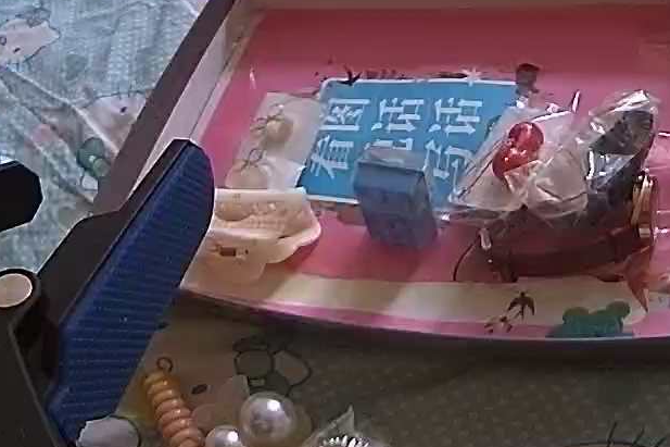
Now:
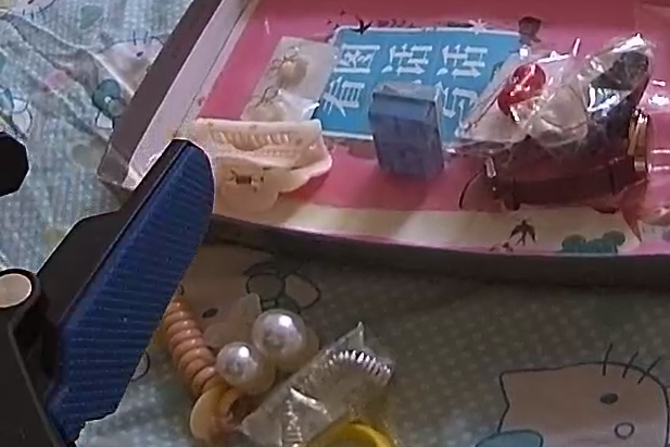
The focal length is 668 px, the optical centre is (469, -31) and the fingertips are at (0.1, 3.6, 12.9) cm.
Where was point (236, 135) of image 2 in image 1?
[219, 204]
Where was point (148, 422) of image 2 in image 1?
out of view
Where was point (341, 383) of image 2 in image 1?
out of view
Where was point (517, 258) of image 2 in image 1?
[513, 338]
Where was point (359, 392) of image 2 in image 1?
out of view
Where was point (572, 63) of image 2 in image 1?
[571, 122]
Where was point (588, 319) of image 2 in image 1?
[590, 398]
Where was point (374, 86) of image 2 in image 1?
[362, 148]
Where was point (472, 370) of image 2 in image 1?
out of view
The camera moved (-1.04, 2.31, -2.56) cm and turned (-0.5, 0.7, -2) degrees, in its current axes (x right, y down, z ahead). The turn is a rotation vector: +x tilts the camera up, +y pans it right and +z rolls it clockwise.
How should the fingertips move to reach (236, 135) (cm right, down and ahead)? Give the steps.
Match in image 1: (219, 204)
Lens distortion: too large to triangulate
Depth ≈ 32.3 cm
Right of the camera ≈ -12.1 cm
Down from the camera ≈ 8.6 cm
Offset = (right, down, depth) - fingertips = (-12.1, 8.6, 32.3) - (0.1, 3.6, 12.9) = (-12.2, 5.0, 19.4) cm
Would the fingertips close on that exact spot? no
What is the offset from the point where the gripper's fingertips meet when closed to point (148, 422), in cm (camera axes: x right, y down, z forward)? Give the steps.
Match in image 1: out of view, so can't triangulate
Depth ≈ 22.1 cm
Right of the camera ≈ -14.3 cm
Down from the camera ≈ 20.2 cm
Offset = (right, down, depth) - fingertips = (-14.3, 20.2, 22.1) - (0.1, 3.6, 12.9) = (-14.4, 16.6, 9.2) cm
Would the fingertips close on that exact spot? no
